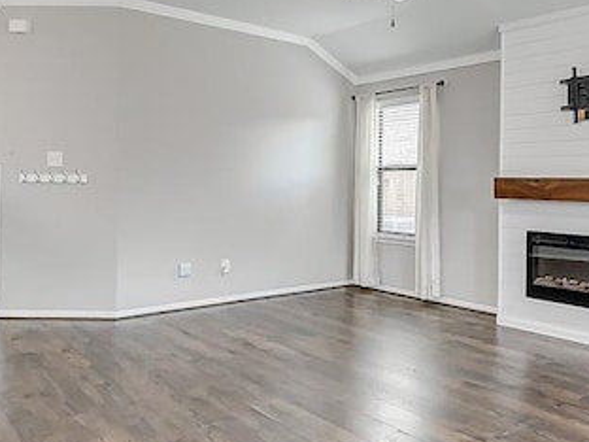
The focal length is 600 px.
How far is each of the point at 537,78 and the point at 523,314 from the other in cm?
201

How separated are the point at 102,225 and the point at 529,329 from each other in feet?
12.5

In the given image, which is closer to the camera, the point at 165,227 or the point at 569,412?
the point at 569,412

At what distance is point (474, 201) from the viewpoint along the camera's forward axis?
5646mm

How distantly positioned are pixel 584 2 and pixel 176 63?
370cm

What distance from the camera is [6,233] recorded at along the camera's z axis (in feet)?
19.0

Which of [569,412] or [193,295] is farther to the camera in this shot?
[193,295]

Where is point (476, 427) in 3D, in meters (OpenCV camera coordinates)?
(0.93, 1.05, 2.99)

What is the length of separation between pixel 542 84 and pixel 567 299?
1780 millimetres

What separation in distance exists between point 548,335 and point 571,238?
82 centimetres

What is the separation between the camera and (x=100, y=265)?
5709mm

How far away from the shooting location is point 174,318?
5.69 metres

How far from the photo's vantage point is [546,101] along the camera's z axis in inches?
181

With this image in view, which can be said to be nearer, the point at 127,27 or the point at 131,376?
the point at 131,376

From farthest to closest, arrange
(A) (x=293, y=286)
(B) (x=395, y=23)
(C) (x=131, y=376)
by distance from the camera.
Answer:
(A) (x=293, y=286)
(B) (x=395, y=23)
(C) (x=131, y=376)

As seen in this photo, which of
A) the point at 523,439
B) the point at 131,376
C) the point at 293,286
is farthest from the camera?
the point at 293,286

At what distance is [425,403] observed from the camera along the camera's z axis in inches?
133

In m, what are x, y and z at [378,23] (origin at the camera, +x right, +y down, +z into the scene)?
(0.82, -1.92, 5.65)

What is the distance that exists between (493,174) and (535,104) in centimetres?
93

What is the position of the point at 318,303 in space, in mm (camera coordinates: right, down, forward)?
(273, 820, 6185)

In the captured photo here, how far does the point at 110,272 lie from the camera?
5.70 meters

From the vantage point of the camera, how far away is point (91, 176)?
18.7ft

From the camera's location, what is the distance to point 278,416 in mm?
3312
